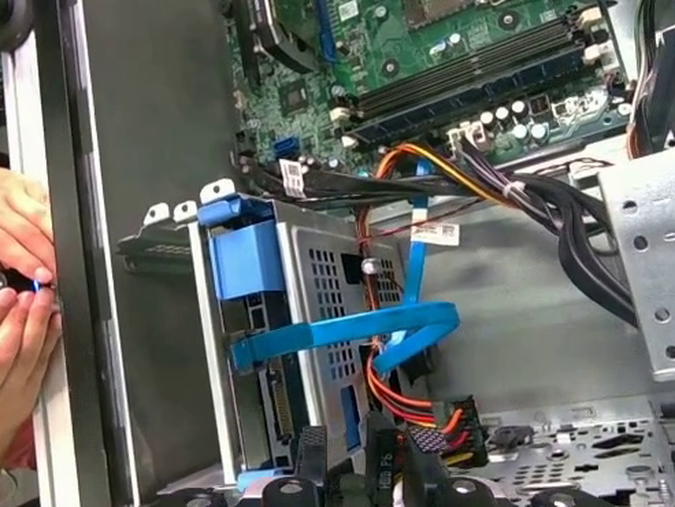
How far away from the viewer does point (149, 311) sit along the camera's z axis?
27.9cm

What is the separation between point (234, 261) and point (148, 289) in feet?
0.292

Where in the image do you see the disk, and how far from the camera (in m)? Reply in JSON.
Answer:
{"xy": [248, 259], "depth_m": 0.214}

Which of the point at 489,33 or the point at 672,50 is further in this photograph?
the point at 489,33

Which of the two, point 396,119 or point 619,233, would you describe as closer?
point 619,233

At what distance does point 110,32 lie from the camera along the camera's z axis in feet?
0.900

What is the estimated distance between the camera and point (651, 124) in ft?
0.725

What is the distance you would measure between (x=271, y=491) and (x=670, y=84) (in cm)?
18.3

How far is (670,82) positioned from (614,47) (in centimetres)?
12.2

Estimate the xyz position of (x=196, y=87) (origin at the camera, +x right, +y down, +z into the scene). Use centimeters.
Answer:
(-9.2, -10.9, 35.2)

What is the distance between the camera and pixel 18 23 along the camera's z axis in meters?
0.545

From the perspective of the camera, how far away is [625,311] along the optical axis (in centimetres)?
18.3

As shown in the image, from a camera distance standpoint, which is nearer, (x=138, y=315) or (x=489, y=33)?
(x=138, y=315)

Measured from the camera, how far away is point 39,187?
51.3 centimetres

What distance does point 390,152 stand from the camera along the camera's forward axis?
30.8cm

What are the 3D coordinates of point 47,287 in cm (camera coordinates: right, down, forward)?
(-25.5, 2.9, 47.3)

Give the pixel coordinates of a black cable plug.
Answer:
[468, 429]

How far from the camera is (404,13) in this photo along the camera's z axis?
34.3 cm

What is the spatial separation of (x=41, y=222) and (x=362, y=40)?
327 mm
